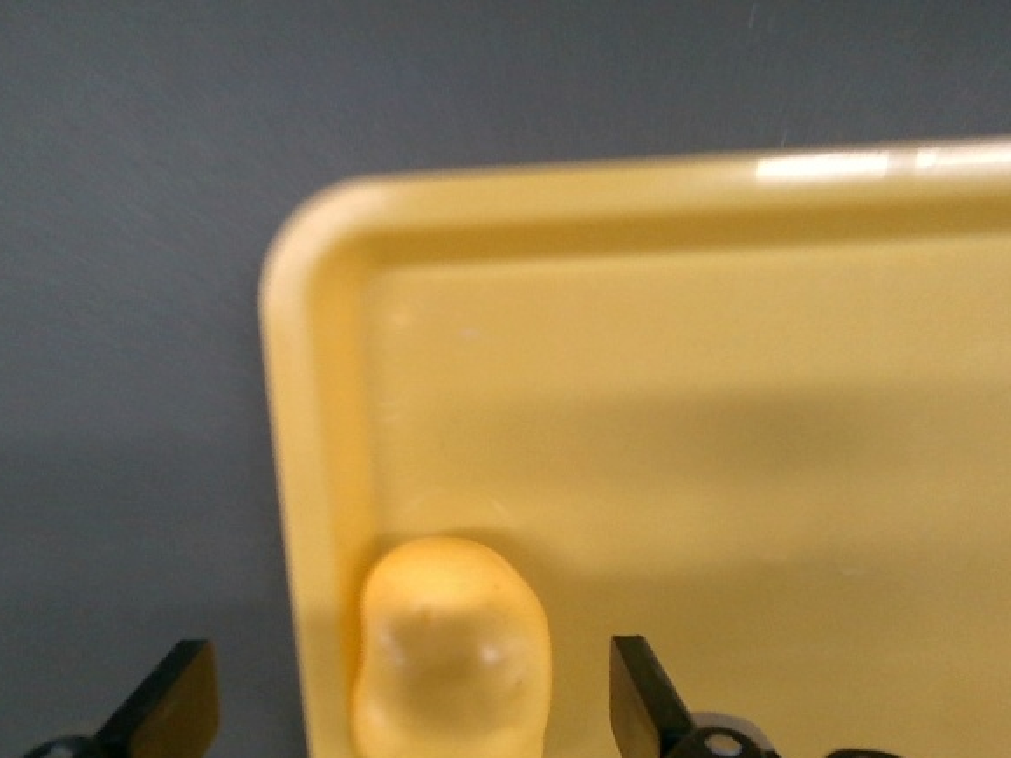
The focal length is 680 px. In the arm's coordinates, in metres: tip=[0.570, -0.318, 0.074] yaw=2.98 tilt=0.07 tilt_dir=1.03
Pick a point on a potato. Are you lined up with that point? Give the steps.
Potato: pixel (453, 675)
Going straight down, the gripper lands at: (426, 616)
Offset right in the picture ≈ 0.009 m
Offset up in the picture ≈ -0.017 m
Picture right, in the arm's axes = (cos(yaw), sin(yaw)) = (cos(2.98), sin(2.98)) = (-0.987, 0.161)
Picture up, in the arm's axes = (-sin(yaw), cos(yaw)) = (-0.161, -0.987)
Move = offset right * picture right + offset up * picture up = 0.009 * (-0.987, 0.161) + (-0.017) * (-0.161, -0.987) = (-0.006, 0.018) m
Goal = tip + move = (0.570, -0.318) + (-0.006, 0.018) = (0.564, -0.300) m
Distance to move = sqrt((-0.006)^2 + 0.018^2) = 0.019 m
Lined up (within 0.02 m)? 0.019 < 0.02, so yes
